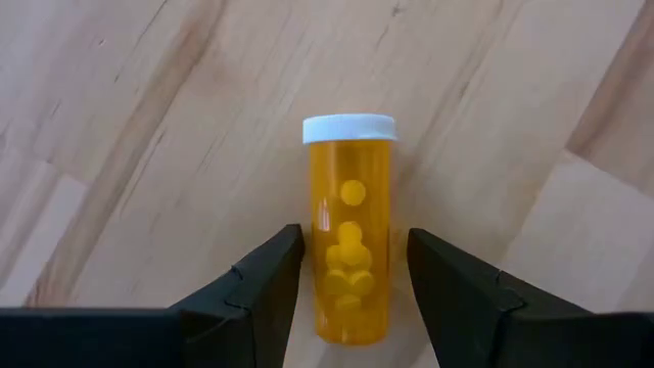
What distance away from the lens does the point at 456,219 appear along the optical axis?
110mm

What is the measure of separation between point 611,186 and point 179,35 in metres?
0.152

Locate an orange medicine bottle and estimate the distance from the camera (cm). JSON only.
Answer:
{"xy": [349, 235], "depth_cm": 9.1}

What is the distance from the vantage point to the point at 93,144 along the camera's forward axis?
0.350ft

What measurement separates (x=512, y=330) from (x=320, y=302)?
53mm

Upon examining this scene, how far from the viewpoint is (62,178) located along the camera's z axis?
0.107 m

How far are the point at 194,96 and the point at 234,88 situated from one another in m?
0.013

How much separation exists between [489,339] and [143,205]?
104mm

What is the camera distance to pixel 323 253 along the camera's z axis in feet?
0.311

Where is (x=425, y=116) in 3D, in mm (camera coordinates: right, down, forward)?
(32, -23, 108)

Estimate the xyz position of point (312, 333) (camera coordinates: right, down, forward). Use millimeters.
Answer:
(-6, 49, 110)

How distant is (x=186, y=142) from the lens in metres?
0.107

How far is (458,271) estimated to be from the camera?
0.075 metres

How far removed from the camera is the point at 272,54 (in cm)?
10.7

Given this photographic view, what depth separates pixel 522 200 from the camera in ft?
0.361
